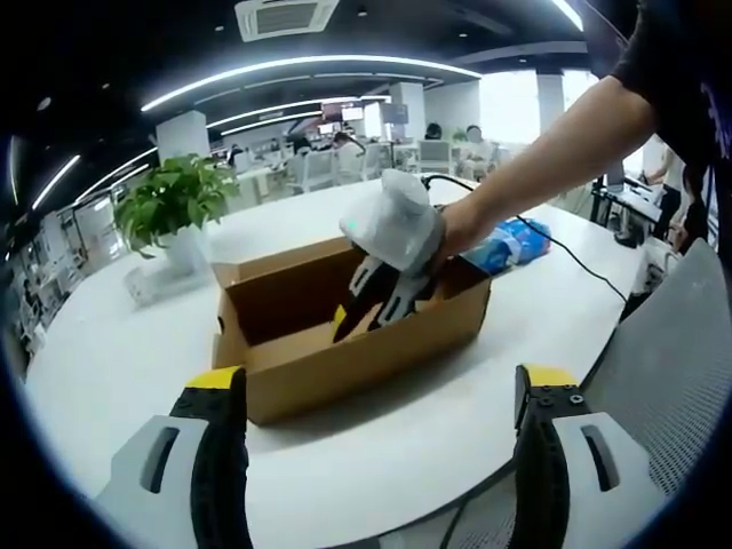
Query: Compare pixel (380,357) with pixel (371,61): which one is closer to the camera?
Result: pixel (380,357)
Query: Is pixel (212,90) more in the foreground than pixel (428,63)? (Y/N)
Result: Y
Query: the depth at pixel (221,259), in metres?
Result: about 0.56m
